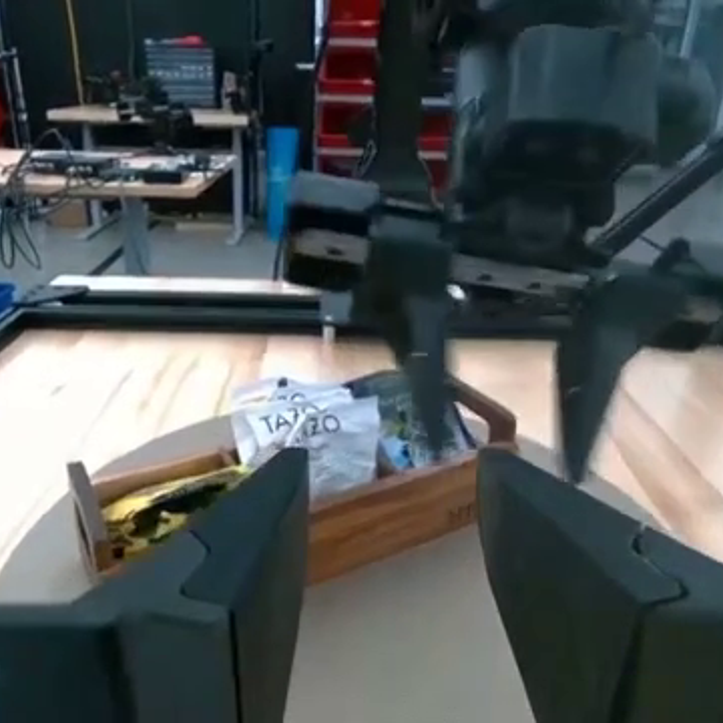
if the hand moves 40 centimeters straight ahead, does it still fall short of the wooden box @ (374,521)
(Y/N)
N
